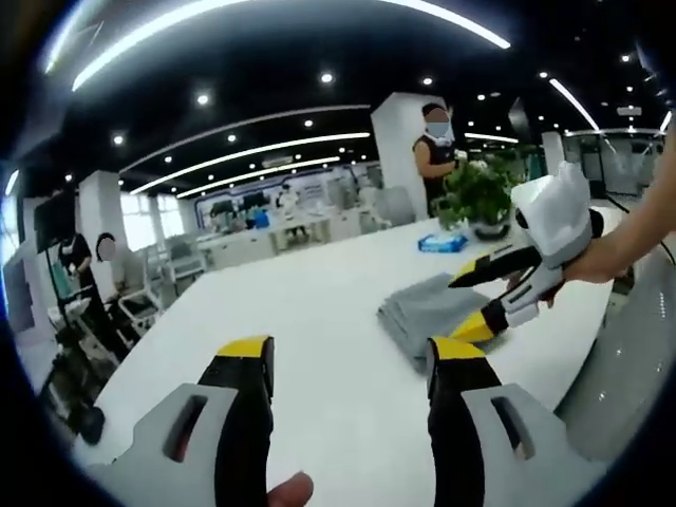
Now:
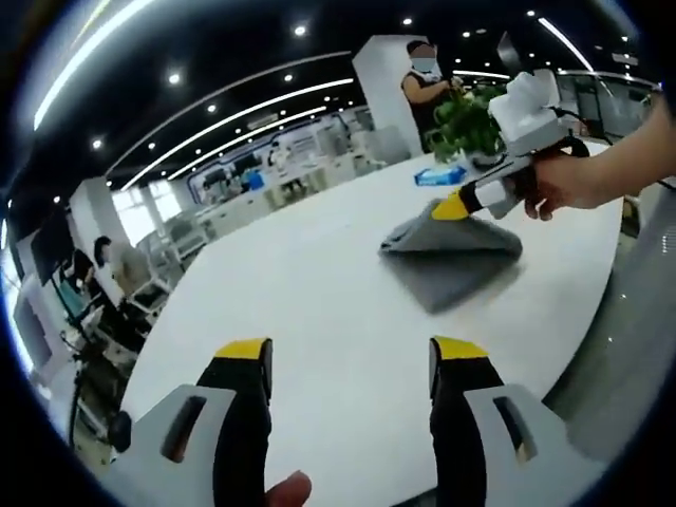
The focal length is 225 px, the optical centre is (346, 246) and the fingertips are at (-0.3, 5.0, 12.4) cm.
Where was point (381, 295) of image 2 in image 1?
[377, 355]
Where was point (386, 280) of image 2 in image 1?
[382, 341]
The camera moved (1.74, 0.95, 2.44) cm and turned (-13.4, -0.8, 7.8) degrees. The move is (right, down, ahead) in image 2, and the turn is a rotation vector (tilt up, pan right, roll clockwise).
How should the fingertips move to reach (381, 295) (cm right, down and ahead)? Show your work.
Match in image 1: (377, 355)
Lens distortion: small
Without the rotation = (377, 355) rotated by (13.4, 0.8, -7.8) degrees = (388, 291)
Shift in x = 388 - 381 = 7 px, too small to triangulate
Depth ~ 32.2 cm
Right of the camera ~ 5.2 cm
Down from the camera ~ 7.1 cm
From the fingertips = (right, down, depth) - fingertips = (5.2, 7.1, 32.2) - (-0.3, 5.0, 12.4) = (5.5, 2.1, 19.8) cm
If I closed now, would that point be between the fingertips? no
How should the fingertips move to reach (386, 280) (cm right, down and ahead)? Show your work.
Match in image 1: (382, 341)
Lens distortion: small
Without the rotation = (382, 341) rotated by (13.4, 0.8, -7.8) degrees = (391, 278)
Shift in x = 391 - 386 = 5 px, too small to triangulate
Depth ~ 35.1 cm
Right of the camera = (x - centre x) * depth / focal length = (386 - 346) * 35.1 / 225 = 6.2 cm
Down from the camera = (y - centre y) * depth / focal length = (280 - 246) * 35.1 / 225 = 5.3 cm
From the fingertips = (right, down, depth) - fingertips = (6.2, 5.3, 35.1) - (-0.3, 5.0, 12.4) = (6.5, 0.3, 22.7) cm
If I closed now, would that point be between the fingertips? no
